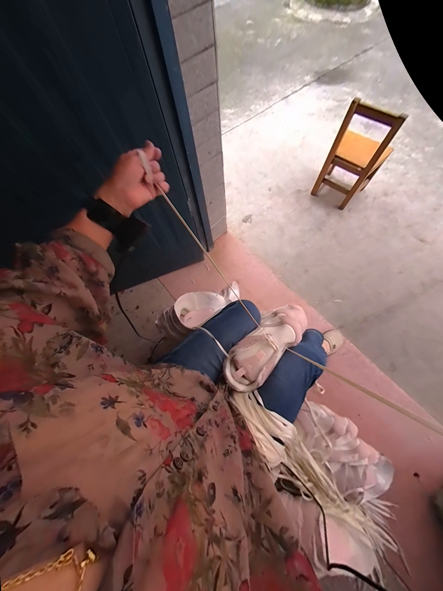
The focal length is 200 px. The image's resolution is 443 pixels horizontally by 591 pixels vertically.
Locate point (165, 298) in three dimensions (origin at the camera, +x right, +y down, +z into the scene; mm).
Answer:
(-305, 19, 1066)

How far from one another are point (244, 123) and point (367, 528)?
2.650 meters

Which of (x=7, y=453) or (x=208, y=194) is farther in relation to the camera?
(x=208, y=194)

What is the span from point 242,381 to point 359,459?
534mm

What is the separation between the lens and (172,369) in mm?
386

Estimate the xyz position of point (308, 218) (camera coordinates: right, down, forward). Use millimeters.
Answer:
(562, -493, 1257)

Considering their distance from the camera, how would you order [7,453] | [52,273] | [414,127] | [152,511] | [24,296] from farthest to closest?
[414,127]
[52,273]
[24,296]
[152,511]
[7,453]

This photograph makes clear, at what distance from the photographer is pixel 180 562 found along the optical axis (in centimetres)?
14.7

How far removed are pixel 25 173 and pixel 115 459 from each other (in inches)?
12.44

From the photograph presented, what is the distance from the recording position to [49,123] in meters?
0.161

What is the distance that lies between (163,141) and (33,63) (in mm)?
493

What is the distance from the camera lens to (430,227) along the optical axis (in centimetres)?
119.6

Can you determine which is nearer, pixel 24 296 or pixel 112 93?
pixel 24 296

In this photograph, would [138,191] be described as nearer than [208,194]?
Yes

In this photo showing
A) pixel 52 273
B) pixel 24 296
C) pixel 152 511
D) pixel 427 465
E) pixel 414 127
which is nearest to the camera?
pixel 152 511

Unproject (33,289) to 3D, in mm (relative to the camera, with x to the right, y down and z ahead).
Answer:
(-244, -8, 253)

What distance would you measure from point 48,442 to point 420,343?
1363 mm

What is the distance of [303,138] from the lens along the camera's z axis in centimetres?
165.2

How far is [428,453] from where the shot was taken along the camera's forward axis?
0.766m

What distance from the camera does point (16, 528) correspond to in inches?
4.07

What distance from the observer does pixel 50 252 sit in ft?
0.929

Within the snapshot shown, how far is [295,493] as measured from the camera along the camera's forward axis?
0.711 metres

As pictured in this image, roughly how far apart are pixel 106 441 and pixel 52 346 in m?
0.155
